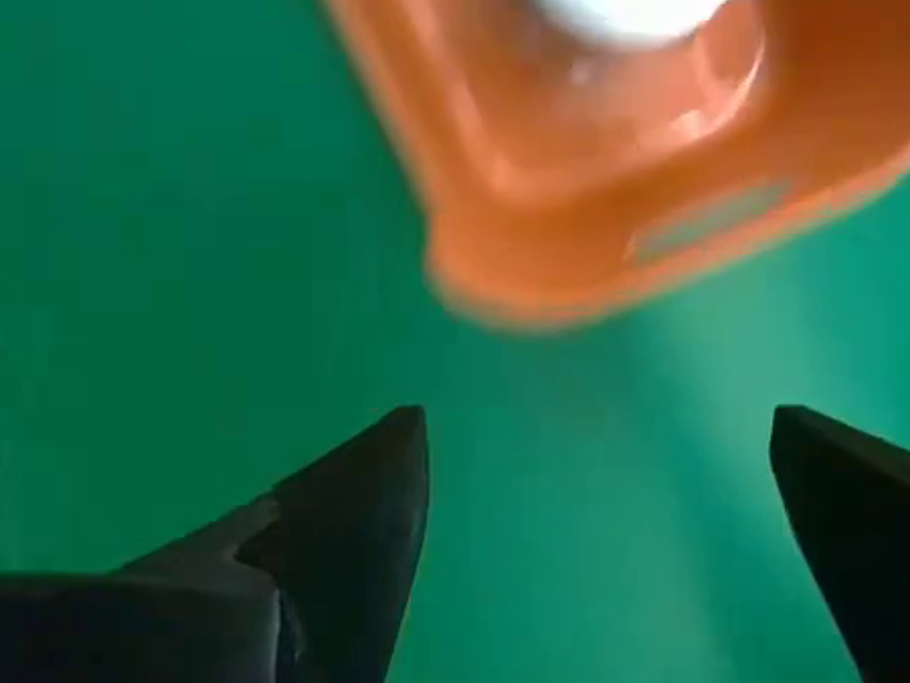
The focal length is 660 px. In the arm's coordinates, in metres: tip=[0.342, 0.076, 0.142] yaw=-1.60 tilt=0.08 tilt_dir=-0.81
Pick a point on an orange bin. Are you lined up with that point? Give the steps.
Orange bin: at (613, 168)
Where the gripper would land: (576, 322)
Gap right in the picture ~ 0.020 m
Gap up in the picture ~ 0.034 m
Picture right, in the arm's axes = (cos(yaw), sin(yaw)) = (cos(-1.60), sin(-1.60)) = (-0.029, -1.000)
Picture up, in the arm's axes = (-sin(yaw), cos(yaw)) = (1.000, -0.029)
Move = gap right * picture right + gap up * picture up = 0.020 * (-0.029, -1.000) + 0.034 * (1.000, -0.029) = (0.033, -0.021) m
New position = tip + move = (0.342, 0.076) + (0.033, -0.021) = (0.375, 0.055) m
Distance to move = sqrt(0.033**2 + (-0.021)**2) = 0.039 m
Lined up (within 0.02 m)? 0.039 >= 0.02, so no
